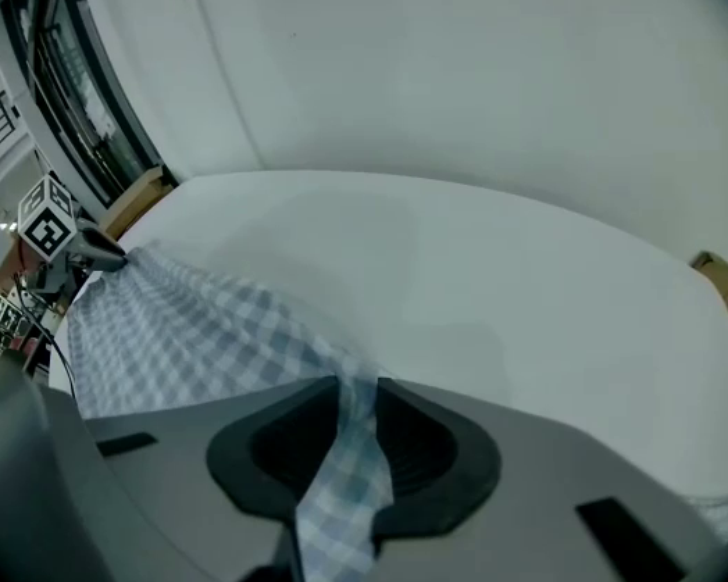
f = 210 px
Input: I want to know how far point (448, 282) is from the camera. Measure in mm. Roughly is fine.
Output: 149
Input: How far from the camera would you say point (253, 249) is? Measure in mm. Roughly is fine.
Output: 204
Input: What is the true 3D distance from point (413, 214) to point (253, 249)? Measure in mm. Roughly is fine.
Output: 169
Input: How far into the scene is point (413, 214), counting from the camera? Measure in mm. Roughly is fine.
Output: 198
Input: From the camera's point of view, is point (368, 335) more than 180 mm away?
Output: no
Input: Distance from point (368, 335) to point (388, 200)? Measure in mm. Roughly is fine.
Output: 153
Input: How far into the scene is point (388, 200), counting from the camera? Measure in mm. Roughly is fine.
Output: 217
